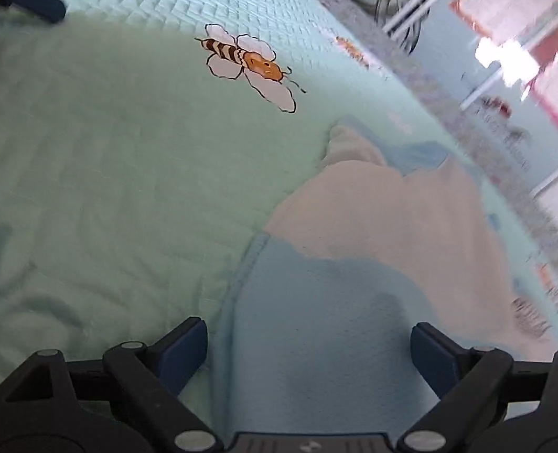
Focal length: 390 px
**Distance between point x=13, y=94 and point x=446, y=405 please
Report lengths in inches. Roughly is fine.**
8 in.

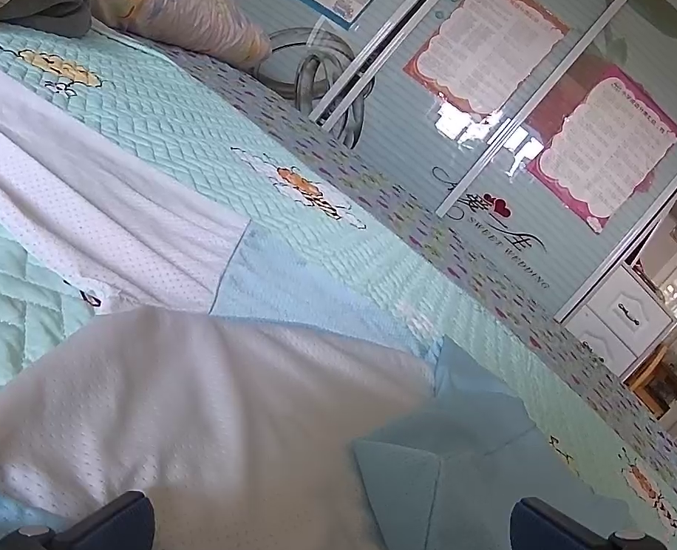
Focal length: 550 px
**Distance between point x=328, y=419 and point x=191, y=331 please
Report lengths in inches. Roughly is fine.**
3 in.

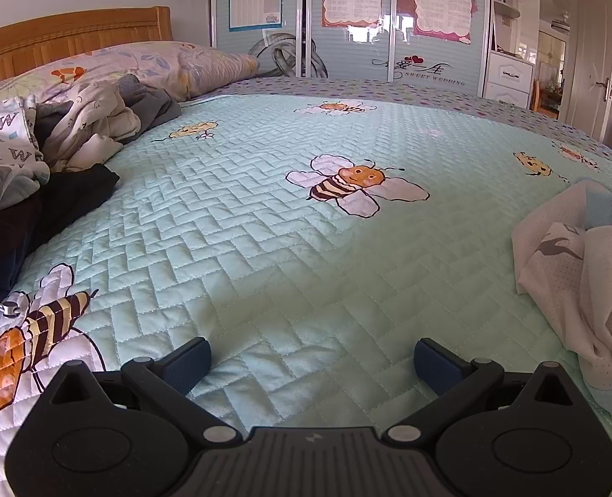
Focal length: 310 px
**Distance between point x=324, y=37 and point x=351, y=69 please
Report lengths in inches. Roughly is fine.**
13 in.

